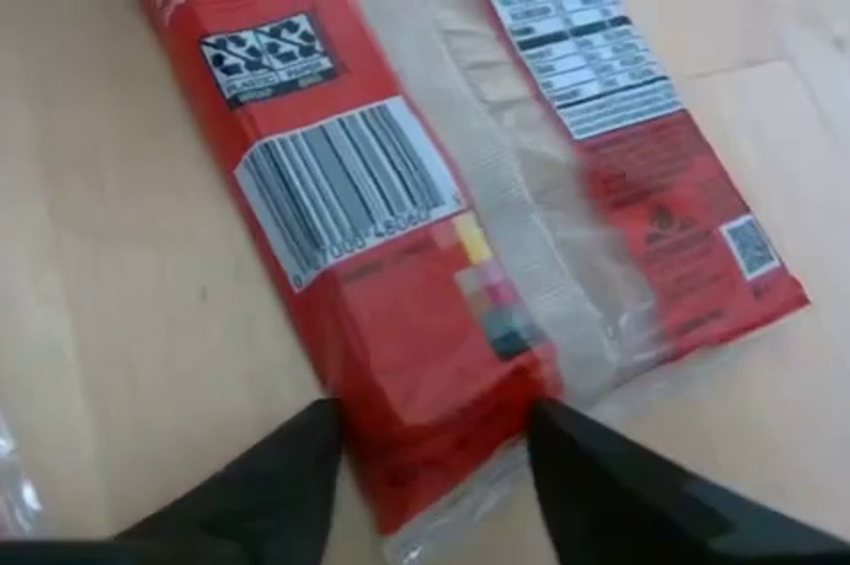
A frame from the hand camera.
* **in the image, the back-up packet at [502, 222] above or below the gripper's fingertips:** Above.
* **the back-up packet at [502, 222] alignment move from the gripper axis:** 14mm to the right, 35mm up.
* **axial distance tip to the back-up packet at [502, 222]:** 12mm.
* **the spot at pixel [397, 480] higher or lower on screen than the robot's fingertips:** Lower.
